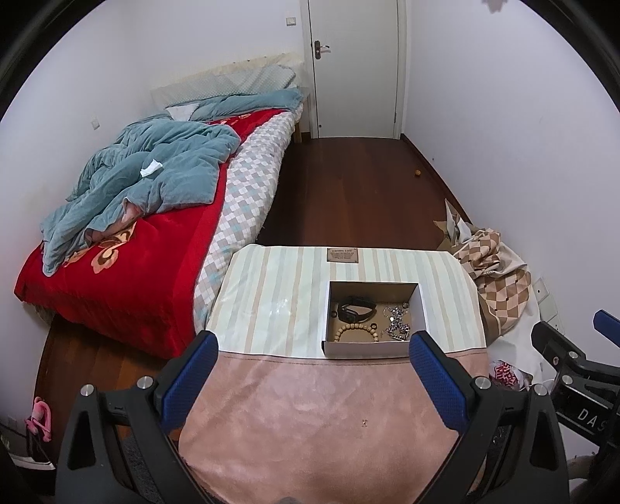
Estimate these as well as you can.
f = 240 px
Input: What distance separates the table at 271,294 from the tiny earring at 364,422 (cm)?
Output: 32.4 cm.
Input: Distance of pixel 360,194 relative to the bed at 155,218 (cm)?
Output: 123.3 cm.
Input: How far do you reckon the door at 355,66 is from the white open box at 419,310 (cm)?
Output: 223.4 cm.
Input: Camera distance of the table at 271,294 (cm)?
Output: 51.1 cm.
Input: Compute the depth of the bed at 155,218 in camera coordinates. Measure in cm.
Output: 65.3 cm.
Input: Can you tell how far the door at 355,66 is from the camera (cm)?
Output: 158.8 cm.
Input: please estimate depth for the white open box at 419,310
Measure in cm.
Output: 40.5 cm.
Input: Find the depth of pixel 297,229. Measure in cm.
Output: 131.6 cm.
